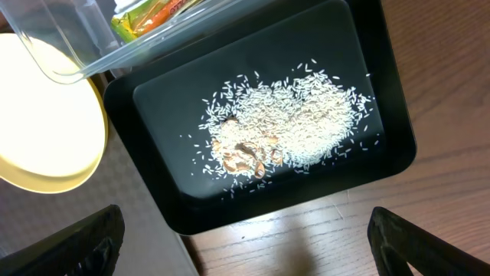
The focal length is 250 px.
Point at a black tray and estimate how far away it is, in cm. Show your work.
Pixel: (331, 31)
Opposite edges: (128, 150), (396, 70)
Apparent size = sqrt((396 - 128)^2 + (150 - 70)^2) = 280 px
Real size: about 27.4 cm
Distance from the camera = focal length * real size / apparent size = 250 * 27.4 / 280 = 24.5 cm
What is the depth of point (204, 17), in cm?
17.1
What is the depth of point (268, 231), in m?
0.32
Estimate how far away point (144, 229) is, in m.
0.33
